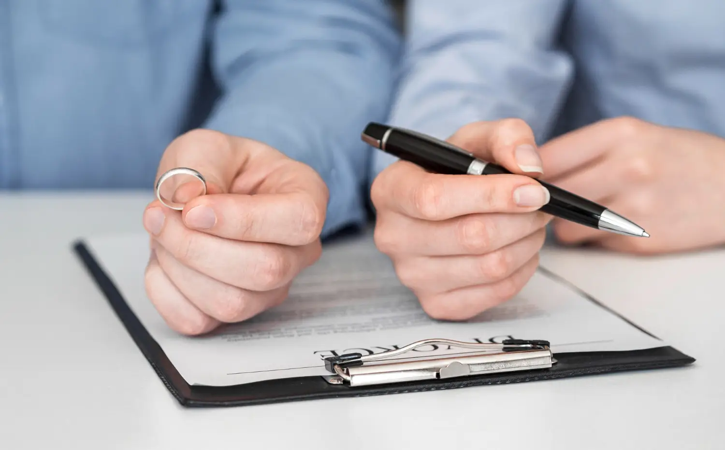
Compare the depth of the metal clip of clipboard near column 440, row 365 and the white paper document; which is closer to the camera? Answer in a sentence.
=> The metal clip of clipboard is the nearer one.
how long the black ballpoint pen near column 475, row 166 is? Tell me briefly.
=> Estimated 5.6 inches.
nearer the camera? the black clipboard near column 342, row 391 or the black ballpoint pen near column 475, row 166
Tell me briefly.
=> The black clipboard, it seems.
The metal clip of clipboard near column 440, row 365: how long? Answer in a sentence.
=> I'd put the metal clip of clipboard near column 440, row 365 at 3.6 inches.
